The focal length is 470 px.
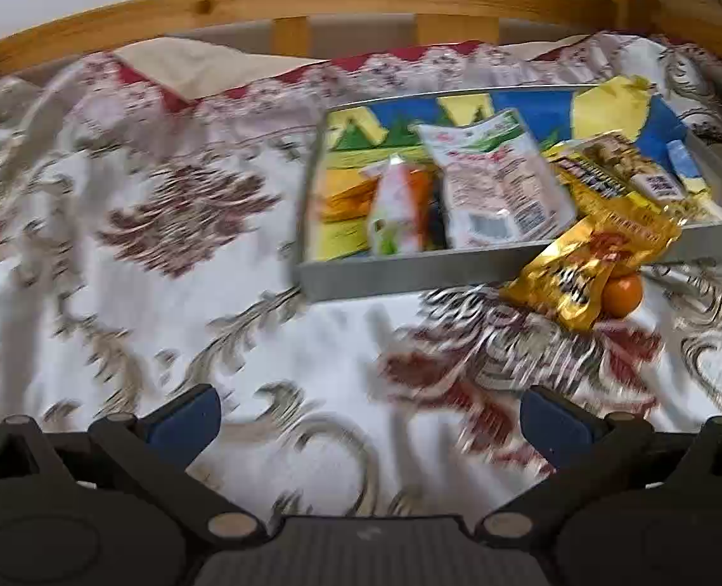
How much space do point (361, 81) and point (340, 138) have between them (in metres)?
0.074

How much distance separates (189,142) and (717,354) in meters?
0.529

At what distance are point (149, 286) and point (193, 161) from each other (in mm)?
212

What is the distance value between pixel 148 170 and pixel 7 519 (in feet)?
1.584

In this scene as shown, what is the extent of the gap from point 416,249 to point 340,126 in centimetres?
22.0

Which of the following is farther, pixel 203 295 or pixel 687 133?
pixel 687 133

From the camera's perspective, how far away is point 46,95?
0.369m

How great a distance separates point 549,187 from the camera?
0.293 meters

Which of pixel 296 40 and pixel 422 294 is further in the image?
pixel 296 40

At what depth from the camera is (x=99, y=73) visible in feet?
1.325

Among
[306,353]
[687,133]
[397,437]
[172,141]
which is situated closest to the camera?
[397,437]

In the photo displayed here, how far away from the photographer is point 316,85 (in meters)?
0.474

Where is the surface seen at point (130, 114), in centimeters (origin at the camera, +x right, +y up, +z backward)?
(-23.8, 18.0, -41.6)

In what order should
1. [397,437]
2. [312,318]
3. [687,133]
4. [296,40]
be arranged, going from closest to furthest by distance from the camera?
[397,437] < [312,318] < [687,133] < [296,40]

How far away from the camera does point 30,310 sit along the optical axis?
0.256 metres

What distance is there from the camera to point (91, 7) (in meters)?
0.485

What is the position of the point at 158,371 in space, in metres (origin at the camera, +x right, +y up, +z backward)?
(-0.117, -0.046, -0.251)

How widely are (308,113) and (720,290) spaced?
0.430 metres

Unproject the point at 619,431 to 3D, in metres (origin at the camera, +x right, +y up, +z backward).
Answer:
(0.053, -0.029, -0.084)

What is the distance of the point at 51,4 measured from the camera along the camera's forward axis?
46.1 centimetres

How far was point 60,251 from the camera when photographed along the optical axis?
1.024ft

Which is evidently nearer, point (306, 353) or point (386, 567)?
point (386, 567)

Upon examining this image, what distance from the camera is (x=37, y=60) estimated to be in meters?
0.454
